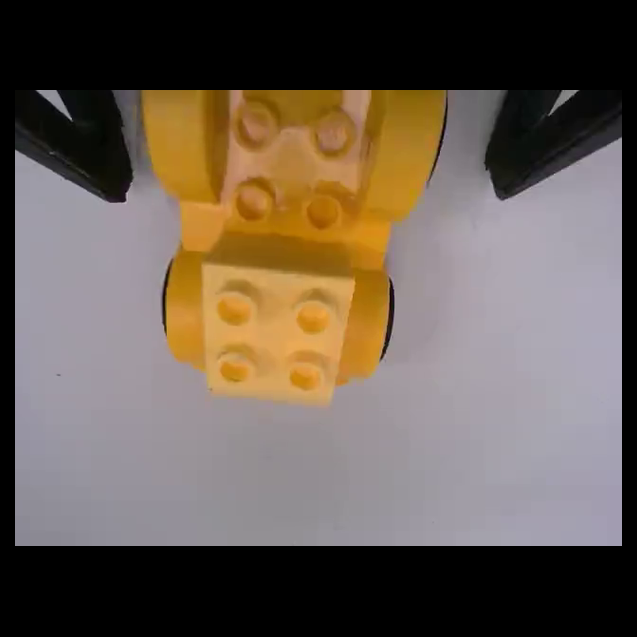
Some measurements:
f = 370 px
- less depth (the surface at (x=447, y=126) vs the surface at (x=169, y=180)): surface at (x=169, y=180)
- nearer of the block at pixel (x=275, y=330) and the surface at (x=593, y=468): block at pixel (x=275, y=330)
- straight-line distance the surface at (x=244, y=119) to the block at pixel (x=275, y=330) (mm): 44
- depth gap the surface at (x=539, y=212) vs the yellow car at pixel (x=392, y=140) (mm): 41
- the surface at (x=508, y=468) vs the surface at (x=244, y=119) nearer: surface at (x=244, y=119)
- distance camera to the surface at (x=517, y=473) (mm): 173
